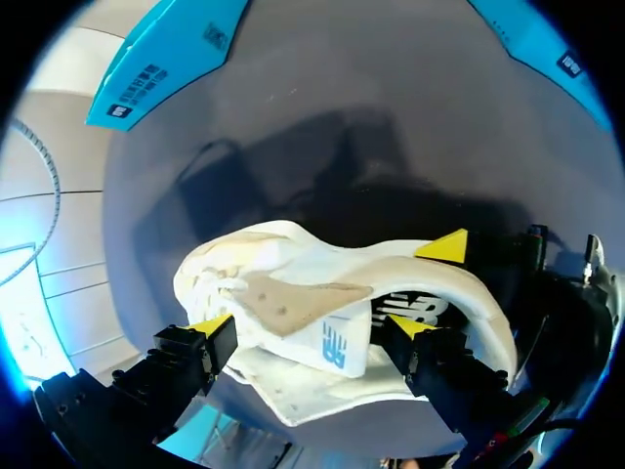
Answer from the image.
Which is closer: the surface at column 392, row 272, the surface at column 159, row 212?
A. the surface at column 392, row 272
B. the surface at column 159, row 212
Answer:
A
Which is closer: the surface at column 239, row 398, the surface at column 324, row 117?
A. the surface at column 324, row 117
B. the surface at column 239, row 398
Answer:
A
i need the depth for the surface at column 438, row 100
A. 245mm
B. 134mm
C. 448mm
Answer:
B
